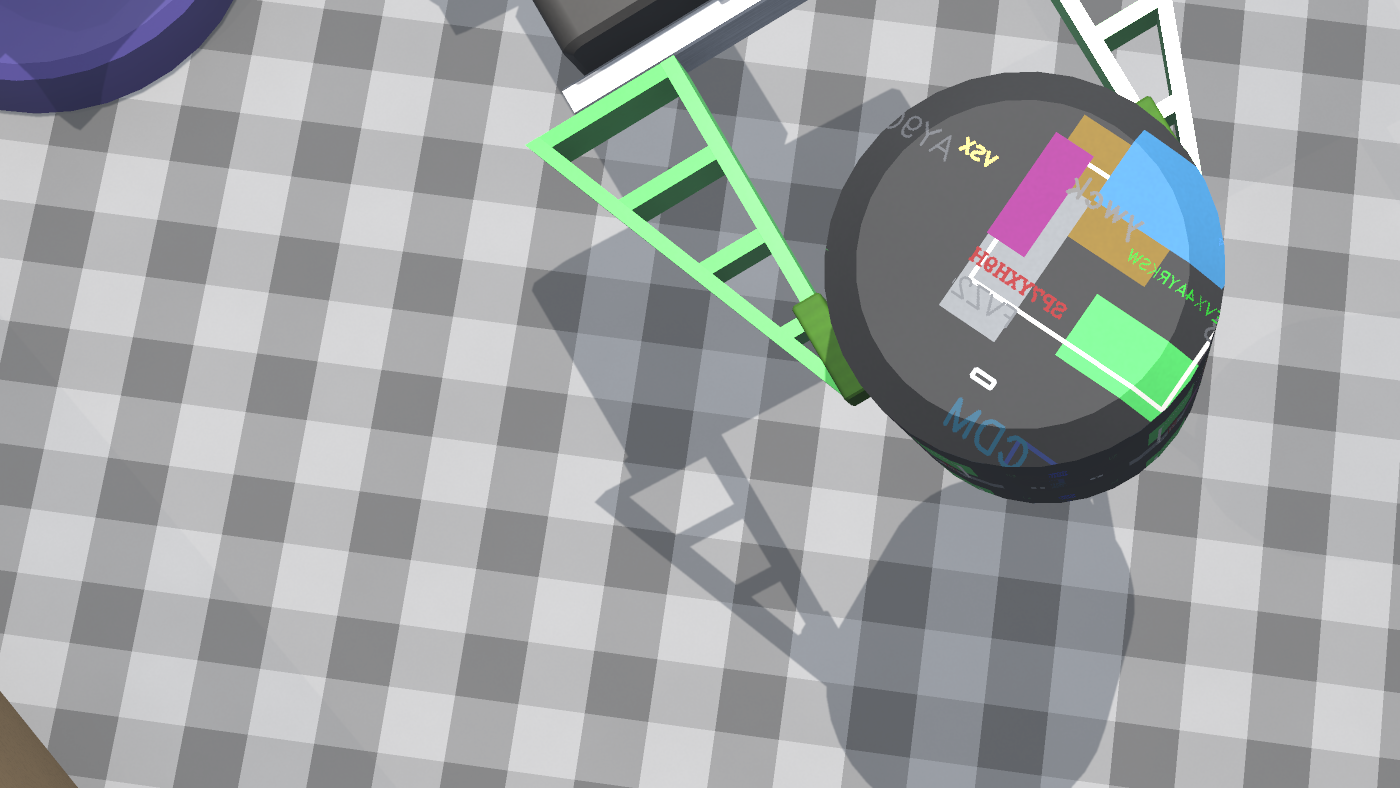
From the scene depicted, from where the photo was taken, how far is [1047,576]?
86.6 cm

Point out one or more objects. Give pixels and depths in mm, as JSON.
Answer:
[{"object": "jar", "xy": [1028, 283], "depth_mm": 465}]

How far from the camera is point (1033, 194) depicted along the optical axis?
1.530ft

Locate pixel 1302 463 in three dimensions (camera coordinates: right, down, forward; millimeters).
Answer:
(189, 22, 876)

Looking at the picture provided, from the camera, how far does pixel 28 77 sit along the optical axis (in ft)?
2.896

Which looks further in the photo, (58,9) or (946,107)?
(58,9)

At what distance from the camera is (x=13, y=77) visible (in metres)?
0.883

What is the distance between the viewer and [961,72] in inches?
36.03

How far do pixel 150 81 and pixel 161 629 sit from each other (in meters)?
0.182

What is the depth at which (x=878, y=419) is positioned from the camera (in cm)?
88.1

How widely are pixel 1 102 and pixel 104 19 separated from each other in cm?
4.8

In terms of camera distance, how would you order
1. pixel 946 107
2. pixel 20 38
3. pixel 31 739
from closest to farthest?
pixel 946 107, pixel 31 739, pixel 20 38

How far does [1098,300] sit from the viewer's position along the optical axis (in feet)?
1.519

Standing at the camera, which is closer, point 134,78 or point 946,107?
point 946,107

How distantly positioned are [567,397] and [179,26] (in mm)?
173

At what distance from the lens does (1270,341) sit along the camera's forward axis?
2.912 ft

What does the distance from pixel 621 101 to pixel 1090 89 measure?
111mm

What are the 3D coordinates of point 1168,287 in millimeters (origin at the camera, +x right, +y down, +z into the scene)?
(78, -18, 461)
